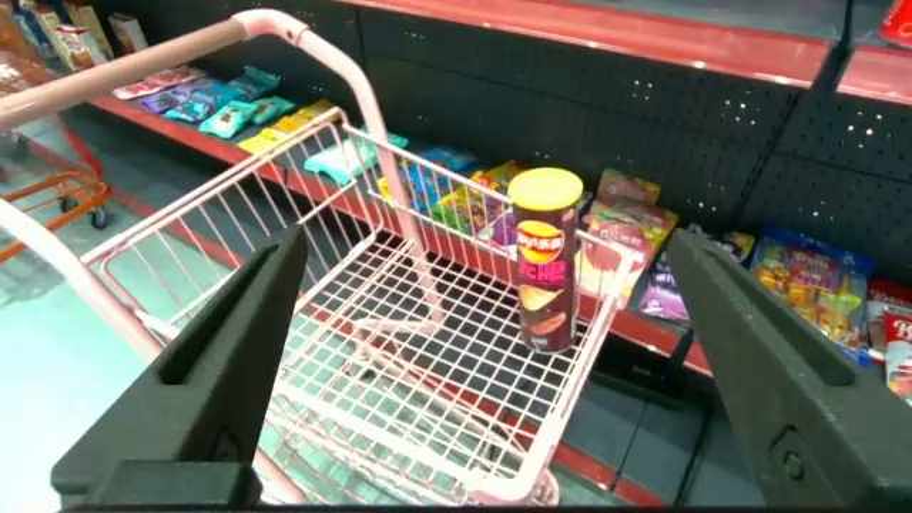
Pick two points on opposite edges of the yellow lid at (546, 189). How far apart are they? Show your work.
Real size ≈ 6.7 cm
Edge pixels: (508, 189), (582, 189)
Apparent size = 582 - 508 = 74 px
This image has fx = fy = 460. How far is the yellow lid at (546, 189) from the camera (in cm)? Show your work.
Depth = focal length × real size / apparent size = 460 × 6.7 / 74 = 41.6 cm
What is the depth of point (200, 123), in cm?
116.6
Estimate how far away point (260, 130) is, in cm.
112.0
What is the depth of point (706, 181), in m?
0.80
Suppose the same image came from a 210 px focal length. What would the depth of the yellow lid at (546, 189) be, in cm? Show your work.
Depth = focal length × real size / apparent size = 210 × 6.7 / 74 = 19.0 cm
